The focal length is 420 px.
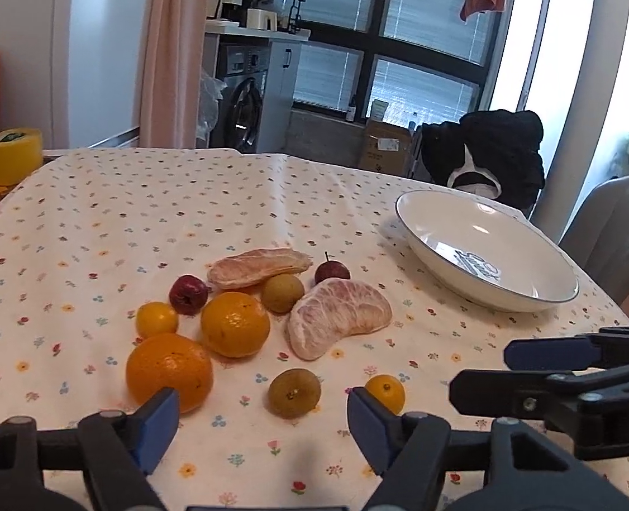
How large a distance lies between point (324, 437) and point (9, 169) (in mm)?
435

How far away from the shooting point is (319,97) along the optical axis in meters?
2.83

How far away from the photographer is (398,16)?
244.7 centimetres

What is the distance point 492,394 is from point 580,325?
31.0 centimetres

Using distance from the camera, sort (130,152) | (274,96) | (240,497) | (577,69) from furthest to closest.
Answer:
(274,96), (577,69), (130,152), (240,497)

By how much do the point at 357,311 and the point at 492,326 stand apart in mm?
131

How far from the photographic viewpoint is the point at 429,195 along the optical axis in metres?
0.46

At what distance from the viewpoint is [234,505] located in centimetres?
15.7

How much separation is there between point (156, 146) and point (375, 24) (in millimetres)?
2000

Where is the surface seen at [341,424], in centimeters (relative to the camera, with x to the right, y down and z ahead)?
(1.6, 9.0, 21.1)

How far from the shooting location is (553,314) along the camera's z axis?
0.37m

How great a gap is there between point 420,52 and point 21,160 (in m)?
2.69

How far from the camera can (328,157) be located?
113.41 inches

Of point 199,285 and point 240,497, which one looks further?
point 199,285

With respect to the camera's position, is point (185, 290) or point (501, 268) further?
point (501, 268)

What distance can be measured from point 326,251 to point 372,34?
266.4 centimetres

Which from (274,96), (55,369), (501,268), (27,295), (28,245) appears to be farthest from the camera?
(274,96)

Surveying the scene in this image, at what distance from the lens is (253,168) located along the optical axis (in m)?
0.49

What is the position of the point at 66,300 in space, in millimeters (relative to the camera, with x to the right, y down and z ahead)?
(-154, 25, 226)

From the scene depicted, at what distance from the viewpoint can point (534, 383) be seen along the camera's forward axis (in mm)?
127

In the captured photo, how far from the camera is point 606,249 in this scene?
1044 mm

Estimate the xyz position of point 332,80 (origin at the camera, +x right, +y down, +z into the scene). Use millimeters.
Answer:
(148, -1243, 2769)

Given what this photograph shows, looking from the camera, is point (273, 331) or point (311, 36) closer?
point (273, 331)
